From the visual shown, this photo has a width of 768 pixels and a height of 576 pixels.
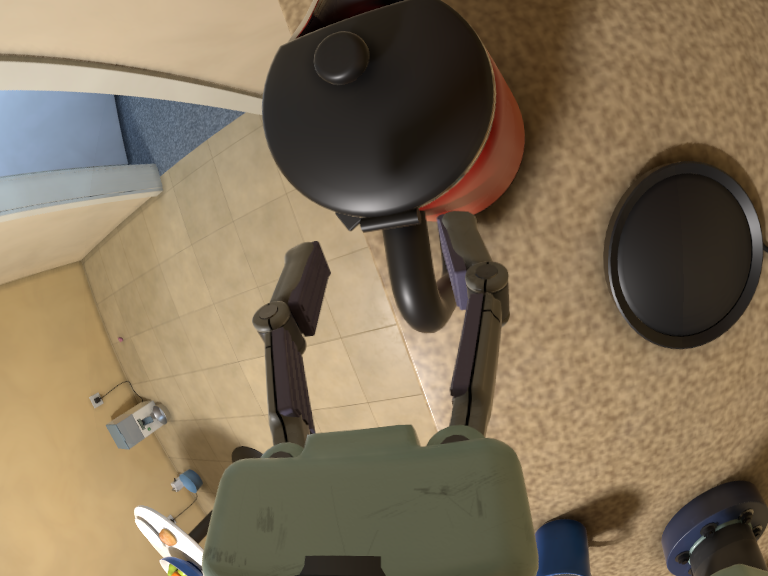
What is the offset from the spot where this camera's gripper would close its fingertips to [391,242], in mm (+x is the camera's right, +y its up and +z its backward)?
(5, 15, -60)

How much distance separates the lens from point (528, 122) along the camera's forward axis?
31.3cm

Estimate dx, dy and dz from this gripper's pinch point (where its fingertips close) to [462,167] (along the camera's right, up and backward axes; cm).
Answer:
(3.5, 4.5, -2.7)

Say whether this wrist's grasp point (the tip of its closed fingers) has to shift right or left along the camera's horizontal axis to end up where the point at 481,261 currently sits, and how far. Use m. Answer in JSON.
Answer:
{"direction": "right", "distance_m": 0.029}

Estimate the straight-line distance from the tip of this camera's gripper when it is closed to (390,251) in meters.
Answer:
0.063

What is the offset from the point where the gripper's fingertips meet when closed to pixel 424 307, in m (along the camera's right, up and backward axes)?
(0.022, -0.017, -0.065)

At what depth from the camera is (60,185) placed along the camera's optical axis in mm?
1111

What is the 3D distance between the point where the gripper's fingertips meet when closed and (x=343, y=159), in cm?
6.6

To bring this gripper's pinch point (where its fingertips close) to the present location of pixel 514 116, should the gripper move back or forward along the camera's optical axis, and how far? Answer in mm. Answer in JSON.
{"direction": "forward", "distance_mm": 89}

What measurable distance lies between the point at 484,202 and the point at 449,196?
109mm

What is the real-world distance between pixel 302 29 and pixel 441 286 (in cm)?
17.7

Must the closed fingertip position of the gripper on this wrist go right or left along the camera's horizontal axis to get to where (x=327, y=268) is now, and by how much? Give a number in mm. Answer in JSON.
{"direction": "left", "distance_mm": 20}

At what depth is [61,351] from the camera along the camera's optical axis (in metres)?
1.815

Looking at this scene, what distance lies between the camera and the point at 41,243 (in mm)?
1377

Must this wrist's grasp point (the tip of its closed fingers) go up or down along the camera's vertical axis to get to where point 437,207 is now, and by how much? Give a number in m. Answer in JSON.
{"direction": "up", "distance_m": 0.035}

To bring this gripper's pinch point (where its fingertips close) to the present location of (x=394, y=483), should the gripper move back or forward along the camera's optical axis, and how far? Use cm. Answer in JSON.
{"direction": "back", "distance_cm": 7.7}

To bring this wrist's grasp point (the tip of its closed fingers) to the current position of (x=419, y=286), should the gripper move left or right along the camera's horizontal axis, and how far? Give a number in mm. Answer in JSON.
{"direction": "right", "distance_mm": 19}

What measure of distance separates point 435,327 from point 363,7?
0.189 metres

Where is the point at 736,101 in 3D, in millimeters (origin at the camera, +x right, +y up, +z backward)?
(349, 184, -229)

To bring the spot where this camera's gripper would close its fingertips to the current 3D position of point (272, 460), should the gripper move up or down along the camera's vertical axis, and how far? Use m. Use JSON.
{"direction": "down", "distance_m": 0.038}
